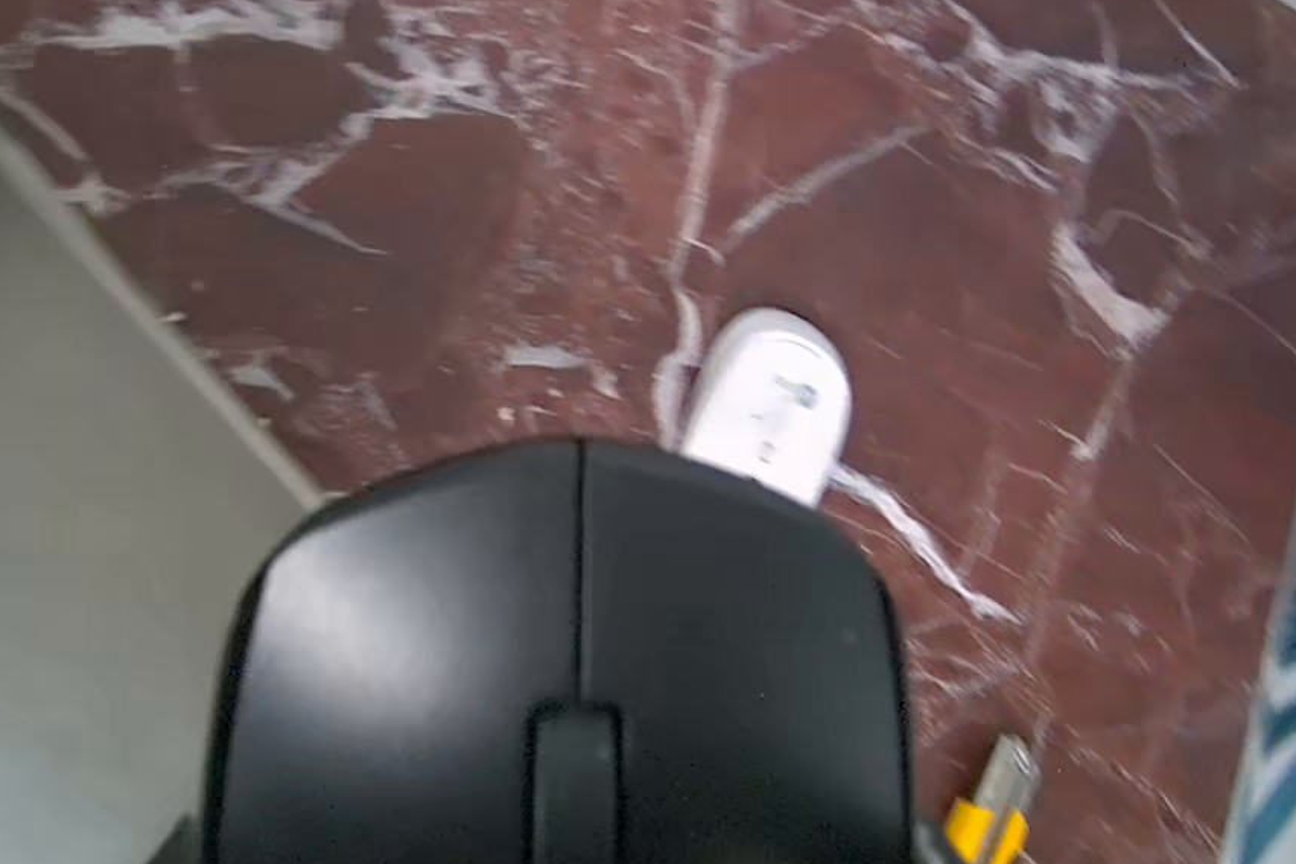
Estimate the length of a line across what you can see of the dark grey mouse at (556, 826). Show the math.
True size ≈ 5.3 cm
Edges: (204, 826), (908, 826)
Apparent size = 908 - 204 = 704 px
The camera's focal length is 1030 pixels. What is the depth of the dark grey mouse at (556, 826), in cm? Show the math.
Distance from the camera = focal length × true size / apparent size = 1030 × 5.3 / 704 = 7.8 cm
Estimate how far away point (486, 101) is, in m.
0.44
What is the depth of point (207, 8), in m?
0.42
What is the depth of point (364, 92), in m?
0.43
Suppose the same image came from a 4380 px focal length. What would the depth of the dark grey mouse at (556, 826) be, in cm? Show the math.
Distance from the camera = focal length × true size / apparent size = 4380 × 5.3 / 704 = 33.0 cm
